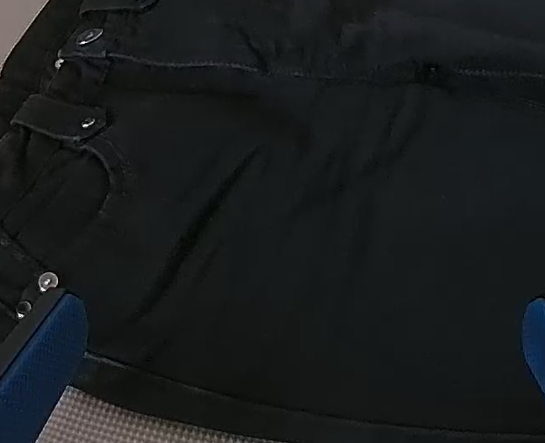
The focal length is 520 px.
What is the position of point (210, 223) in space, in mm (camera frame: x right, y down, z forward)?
(-29, 1, 246)

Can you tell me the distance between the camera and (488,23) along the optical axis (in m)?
0.302

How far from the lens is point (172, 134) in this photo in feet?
0.884

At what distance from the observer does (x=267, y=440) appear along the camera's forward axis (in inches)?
7.68

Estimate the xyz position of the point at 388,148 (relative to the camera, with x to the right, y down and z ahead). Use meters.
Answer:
(0.059, -0.037, 0.259)

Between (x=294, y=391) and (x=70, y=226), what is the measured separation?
13.3 cm

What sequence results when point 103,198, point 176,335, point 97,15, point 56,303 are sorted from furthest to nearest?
point 97,15 → point 103,198 → point 176,335 → point 56,303

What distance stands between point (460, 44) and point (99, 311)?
24.3 centimetres

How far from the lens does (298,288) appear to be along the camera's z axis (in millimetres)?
227

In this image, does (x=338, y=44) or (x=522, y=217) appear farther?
(x=338, y=44)

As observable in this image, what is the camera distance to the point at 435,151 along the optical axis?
25.7 centimetres

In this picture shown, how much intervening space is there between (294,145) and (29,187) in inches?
5.65

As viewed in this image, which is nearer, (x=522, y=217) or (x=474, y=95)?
(x=522, y=217)

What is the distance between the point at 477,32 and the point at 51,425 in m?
0.317

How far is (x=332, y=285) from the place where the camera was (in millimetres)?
227

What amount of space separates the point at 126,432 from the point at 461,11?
317 mm

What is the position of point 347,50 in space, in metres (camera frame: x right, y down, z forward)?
(0.043, -0.097, 0.279)

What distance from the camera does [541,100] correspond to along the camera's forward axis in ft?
0.877

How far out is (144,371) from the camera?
0.685ft

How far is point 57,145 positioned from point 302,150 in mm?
135

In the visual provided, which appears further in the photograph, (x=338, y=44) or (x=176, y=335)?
(x=338, y=44)

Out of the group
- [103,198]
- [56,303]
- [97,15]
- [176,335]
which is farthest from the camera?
[97,15]

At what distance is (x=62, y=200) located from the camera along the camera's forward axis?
0.251 meters
